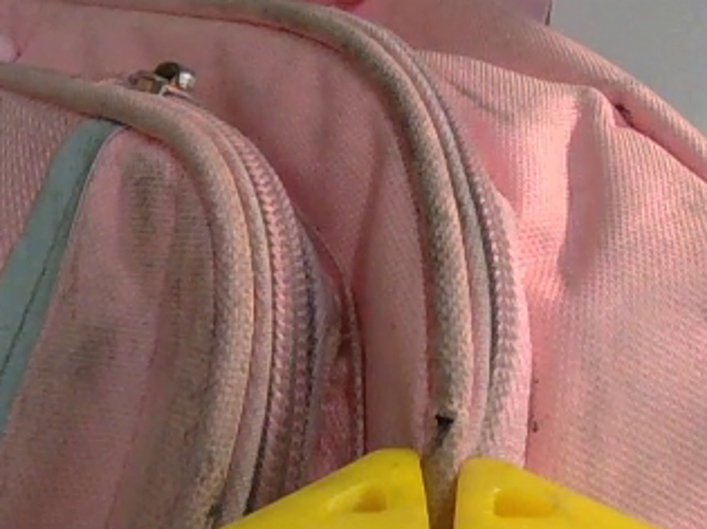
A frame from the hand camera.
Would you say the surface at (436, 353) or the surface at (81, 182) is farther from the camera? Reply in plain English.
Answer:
Of the surface at (436, 353) and the surface at (81, 182), the one farther from the camera is the surface at (81, 182).
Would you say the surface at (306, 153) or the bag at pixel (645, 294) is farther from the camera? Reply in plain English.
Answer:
Of the surface at (306, 153) and the bag at pixel (645, 294), the one farther from the camera is the surface at (306, 153).
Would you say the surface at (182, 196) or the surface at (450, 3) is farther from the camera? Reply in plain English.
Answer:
Of the surface at (182, 196) and the surface at (450, 3), the one farther from the camera is the surface at (450, 3).
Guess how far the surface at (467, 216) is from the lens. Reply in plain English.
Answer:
The range from the camera to the surface at (467, 216) is 12 centimetres.
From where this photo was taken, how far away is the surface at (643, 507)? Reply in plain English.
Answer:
In this image, the depth of the surface at (643, 507) is roughly 11 centimetres.
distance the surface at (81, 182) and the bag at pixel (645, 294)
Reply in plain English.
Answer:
The Euclidean distance from the surface at (81, 182) to the bag at pixel (645, 294) measures 9 centimetres.
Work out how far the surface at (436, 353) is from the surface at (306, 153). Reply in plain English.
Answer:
As the crow flies, the surface at (436, 353) to the surface at (306, 153) is 5 centimetres.
